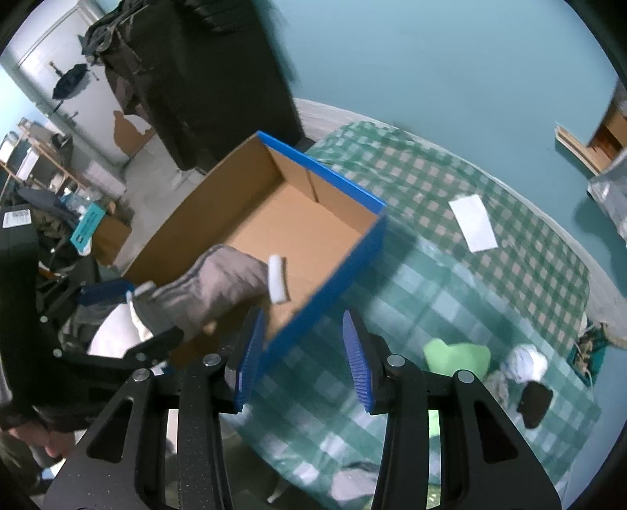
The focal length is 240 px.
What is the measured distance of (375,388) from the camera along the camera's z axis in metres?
0.07

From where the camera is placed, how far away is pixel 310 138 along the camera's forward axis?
3.794 feet

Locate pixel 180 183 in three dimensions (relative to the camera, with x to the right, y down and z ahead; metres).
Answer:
(-0.891, -0.508, 1.542)

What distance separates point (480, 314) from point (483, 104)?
566 mm

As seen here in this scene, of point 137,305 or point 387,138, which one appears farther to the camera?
point 387,138

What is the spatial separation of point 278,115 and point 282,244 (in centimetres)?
84.2

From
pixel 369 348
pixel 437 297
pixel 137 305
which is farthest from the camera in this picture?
pixel 437 297

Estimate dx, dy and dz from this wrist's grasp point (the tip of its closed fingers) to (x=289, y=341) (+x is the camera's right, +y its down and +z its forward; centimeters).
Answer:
(-1.7, 6.2, 13.2)

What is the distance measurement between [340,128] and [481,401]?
3.209 feet

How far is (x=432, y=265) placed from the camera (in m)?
0.30

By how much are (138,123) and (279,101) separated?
2.06 m

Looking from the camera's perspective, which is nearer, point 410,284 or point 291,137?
point 410,284

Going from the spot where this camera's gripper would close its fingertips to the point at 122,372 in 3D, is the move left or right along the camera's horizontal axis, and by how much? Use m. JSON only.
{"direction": "left", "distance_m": 0.108}

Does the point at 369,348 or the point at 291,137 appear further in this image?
the point at 291,137

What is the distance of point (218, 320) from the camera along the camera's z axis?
337 mm

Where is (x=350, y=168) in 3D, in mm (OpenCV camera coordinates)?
(162, -293, 780)

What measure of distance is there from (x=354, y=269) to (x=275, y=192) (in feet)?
0.68

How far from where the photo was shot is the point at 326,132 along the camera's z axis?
1.03m

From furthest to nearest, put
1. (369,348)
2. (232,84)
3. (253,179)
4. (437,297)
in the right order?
(232,84) → (253,179) → (437,297) → (369,348)

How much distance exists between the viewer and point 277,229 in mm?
373

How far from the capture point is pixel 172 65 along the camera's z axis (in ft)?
1.59

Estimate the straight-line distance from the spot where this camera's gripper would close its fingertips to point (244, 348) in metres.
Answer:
0.05

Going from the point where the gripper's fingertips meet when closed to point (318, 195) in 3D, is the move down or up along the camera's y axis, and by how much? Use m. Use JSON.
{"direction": "up", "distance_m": 0.121}

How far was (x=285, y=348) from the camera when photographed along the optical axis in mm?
284

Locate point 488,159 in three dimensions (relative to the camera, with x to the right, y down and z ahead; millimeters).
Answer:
(584, -300, 556)

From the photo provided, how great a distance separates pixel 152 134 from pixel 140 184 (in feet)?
2.72

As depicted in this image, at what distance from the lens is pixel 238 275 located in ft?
1.02
